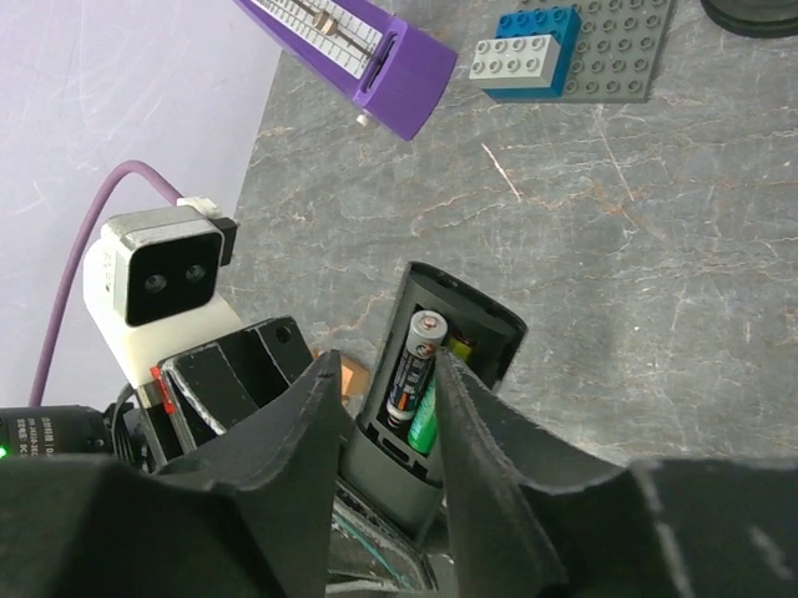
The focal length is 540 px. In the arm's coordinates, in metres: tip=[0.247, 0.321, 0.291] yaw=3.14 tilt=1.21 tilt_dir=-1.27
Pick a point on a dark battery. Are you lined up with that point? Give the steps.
Dark battery: at (412, 368)
Where the gripper would land, going straight down: (414, 365)
Gap right in the picture: about -0.002 m
Gap up in the picture: about -0.001 m
Picture right, in the arm's axes = (cos(yaw), sin(yaw)) = (cos(3.14), sin(3.14)) = (-1.000, 0.002)
Picture up, in the arm's axes = (-sin(yaw), cos(yaw)) = (-0.002, -1.000)
Move = gap right * picture right + gap up * picture up = -0.002 * (-1.000, 0.002) + (-0.001) * (-0.002, -1.000) = (0.002, 0.001) m
New position = tip + move = (0.247, 0.321) + (0.002, 0.001) = (0.249, 0.322) m
Distance to move = sqrt(0.002^2 + 0.001^2) = 0.002 m
Lined up (within 0.02 m)? 0.002 < 0.02, so yes
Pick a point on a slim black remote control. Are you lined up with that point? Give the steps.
Slim black remote control: at (464, 322)
Where the gripper would land, going straight down: (414, 365)
Gap right in the picture: about 0.019 m
Gap up in the picture: about 0.010 m
Picture right, in the arm's axes = (cos(yaw), sin(yaw)) = (cos(3.14), sin(3.14)) = (-1.000, 0.002)
Picture up, in the arm's axes = (-sin(yaw), cos(yaw)) = (-0.002, -1.000)
Move = gap right * picture right + gap up * picture up = 0.019 * (-1.000, 0.002) + 0.010 * (-0.002, -1.000) = (-0.019, -0.010) m
New position = tip + move = (0.247, 0.321) + (-0.019, -0.010) = (0.228, 0.311) m
Distance to move = sqrt((-0.019)^2 + (-0.010)^2) = 0.021 m
Lined up (within 0.02 m)? 0.021 >= 0.02, so no
